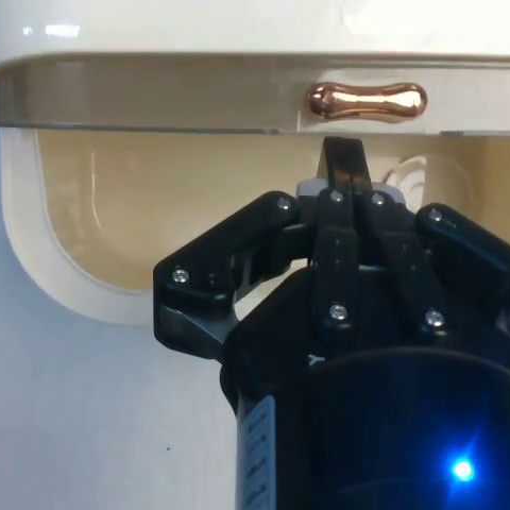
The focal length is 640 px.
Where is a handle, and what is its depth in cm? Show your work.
Pixel: (366, 101)
Opposite edges: (306, 101), (426, 102)
Apparent size = √((426 - 306)² + (102 - 101)²) = 120 px
True size ≈ 4.5 cm
Depth = focal length × true size / apparent size = 640 × 4.5 / 120 = 24.0 cm
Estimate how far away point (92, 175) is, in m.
0.499
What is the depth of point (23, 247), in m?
0.360
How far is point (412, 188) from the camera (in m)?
0.510
